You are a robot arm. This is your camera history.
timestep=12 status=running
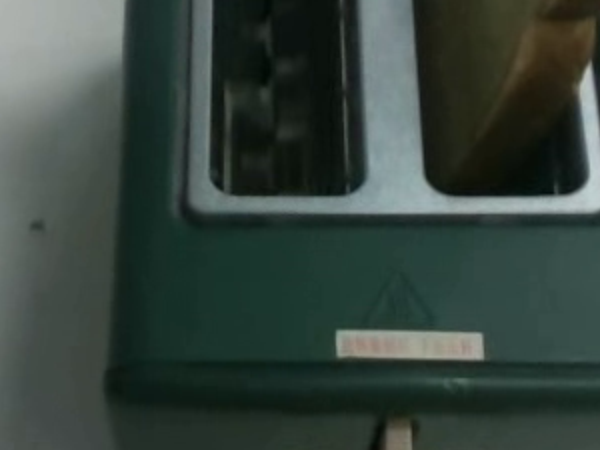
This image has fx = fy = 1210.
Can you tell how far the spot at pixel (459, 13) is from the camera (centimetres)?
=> Around 31.3 centimeters.
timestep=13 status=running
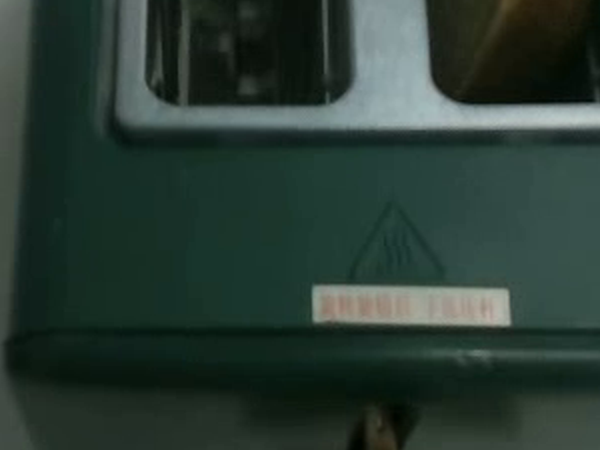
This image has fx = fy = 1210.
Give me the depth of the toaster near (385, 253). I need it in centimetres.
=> Around 19.4 centimeters.
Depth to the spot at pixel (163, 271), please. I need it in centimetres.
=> Around 19.1 centimeters.
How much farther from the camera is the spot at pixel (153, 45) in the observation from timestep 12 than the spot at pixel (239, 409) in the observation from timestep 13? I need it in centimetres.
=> 9.5 centimeters.
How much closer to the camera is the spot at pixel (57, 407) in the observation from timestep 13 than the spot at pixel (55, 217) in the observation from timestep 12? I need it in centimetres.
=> 25.5 centimeters.
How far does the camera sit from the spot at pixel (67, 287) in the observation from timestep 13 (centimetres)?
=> Around 19.0 centimeters.
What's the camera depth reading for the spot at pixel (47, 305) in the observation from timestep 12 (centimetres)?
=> Around 43.5 centimeters.
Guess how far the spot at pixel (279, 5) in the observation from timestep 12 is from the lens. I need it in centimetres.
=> Around 37.3 centimeters.
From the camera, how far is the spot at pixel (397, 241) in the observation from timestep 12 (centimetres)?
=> Around 26.7 centimeters.
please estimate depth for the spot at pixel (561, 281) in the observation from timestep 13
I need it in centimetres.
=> Around 19.5 centimeters.
